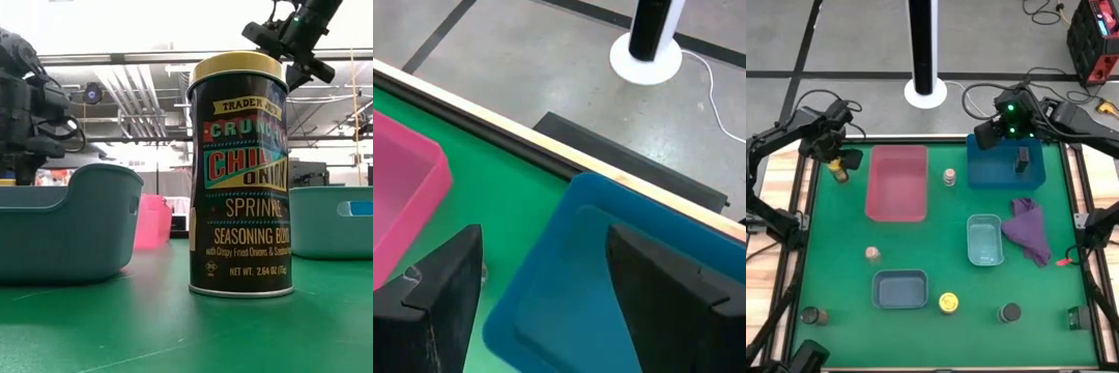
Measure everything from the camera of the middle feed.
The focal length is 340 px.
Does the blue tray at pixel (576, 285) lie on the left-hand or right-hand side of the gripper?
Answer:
Relative to my fingers, the blue tray at pixel (576, 285) is on my right.
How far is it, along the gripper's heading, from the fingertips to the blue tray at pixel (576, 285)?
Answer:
The along-axis distance from the fingertips to the blue tray at pixel (576, 285) works out to 200 mm.
